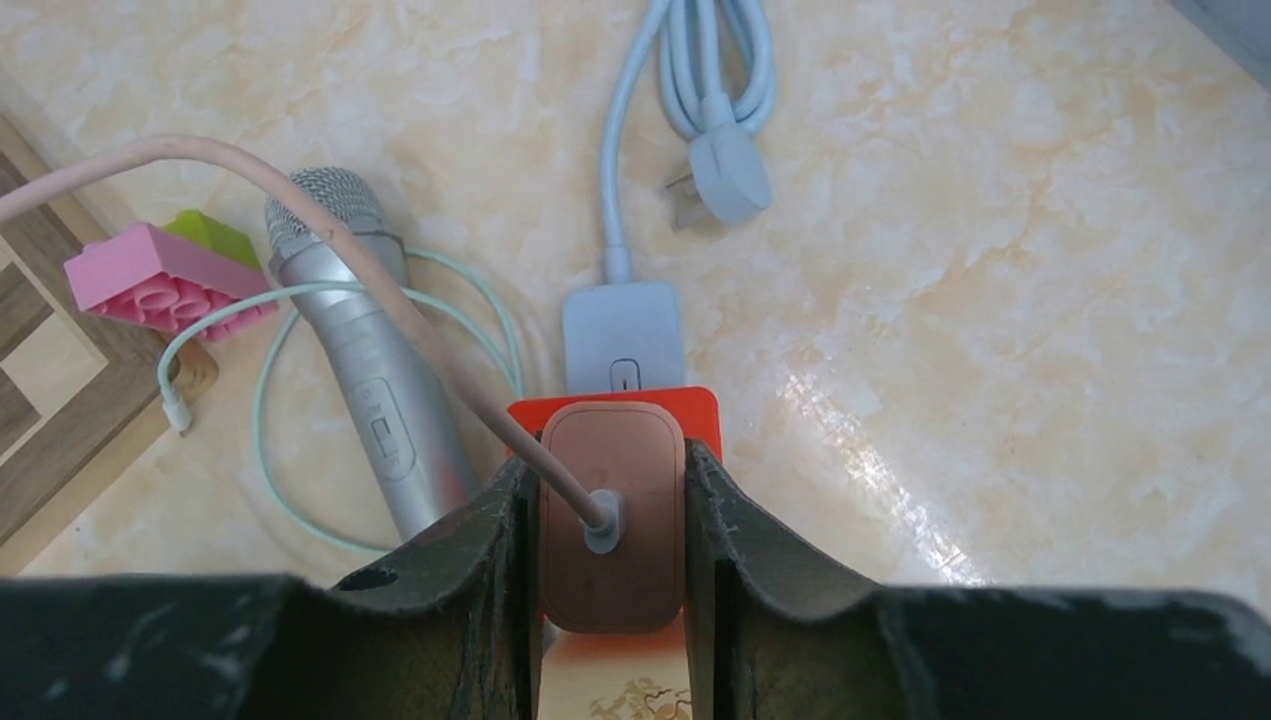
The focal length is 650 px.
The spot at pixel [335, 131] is 0.000 m above the table.
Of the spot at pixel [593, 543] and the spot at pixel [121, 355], the spot at pixel [121, 355] is lower.
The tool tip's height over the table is 0.114 m.
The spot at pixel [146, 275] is 0.064 m above the table.
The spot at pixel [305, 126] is 0.000 m above the table.
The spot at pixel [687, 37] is 0.019 m above the table.
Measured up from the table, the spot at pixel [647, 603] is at 0.140 m.
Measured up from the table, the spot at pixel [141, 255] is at 0.064 m.
